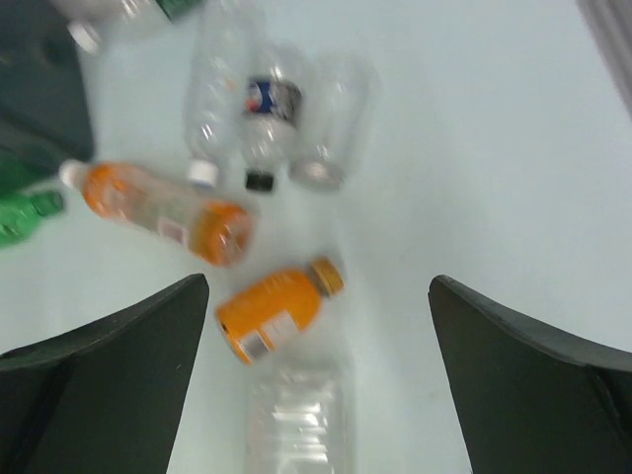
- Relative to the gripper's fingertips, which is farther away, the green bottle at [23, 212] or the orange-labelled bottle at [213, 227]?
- the green bottle
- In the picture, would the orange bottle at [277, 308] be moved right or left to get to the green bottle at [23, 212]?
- left
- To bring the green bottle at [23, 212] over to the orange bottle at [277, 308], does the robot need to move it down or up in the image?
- down
